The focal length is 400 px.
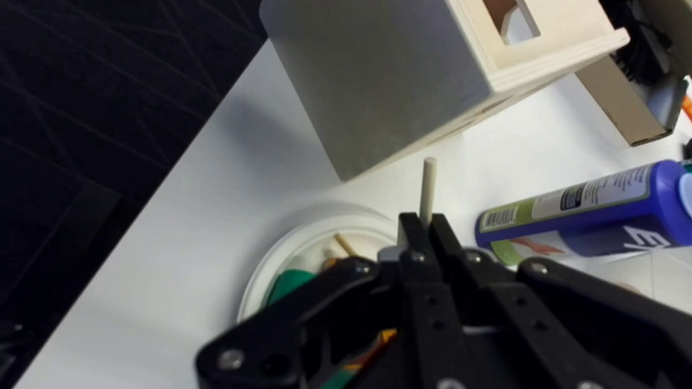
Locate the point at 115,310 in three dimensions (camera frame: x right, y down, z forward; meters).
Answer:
(-0.121, 0.060, 0.207)

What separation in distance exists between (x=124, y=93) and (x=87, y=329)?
3.044 ft

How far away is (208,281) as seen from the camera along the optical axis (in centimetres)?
23.1

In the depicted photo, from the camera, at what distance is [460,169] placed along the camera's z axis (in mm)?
351

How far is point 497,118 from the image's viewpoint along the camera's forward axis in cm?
39.4

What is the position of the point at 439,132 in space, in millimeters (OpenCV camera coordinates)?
(50, -35, 219)

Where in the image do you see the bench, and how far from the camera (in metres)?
(183, 259), 0.227 metres

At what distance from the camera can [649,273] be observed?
338mm

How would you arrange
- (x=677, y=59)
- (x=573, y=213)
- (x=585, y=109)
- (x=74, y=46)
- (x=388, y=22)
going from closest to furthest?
(x=388, y=22), (x=573, y=213), (x=585, y=109), (x=677, y=59), (x=74, y=46)

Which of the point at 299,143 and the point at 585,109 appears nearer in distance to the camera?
the point at 299,143

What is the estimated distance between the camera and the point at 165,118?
99.8cm

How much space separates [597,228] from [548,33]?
123 millimetres

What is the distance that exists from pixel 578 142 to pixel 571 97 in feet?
0.19

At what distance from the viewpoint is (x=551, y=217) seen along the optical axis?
274mm

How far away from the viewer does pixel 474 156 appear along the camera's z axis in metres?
0.36

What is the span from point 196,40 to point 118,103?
27.9 centimetres

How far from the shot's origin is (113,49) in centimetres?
97.9

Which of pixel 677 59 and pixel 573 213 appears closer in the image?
pixel 573 213
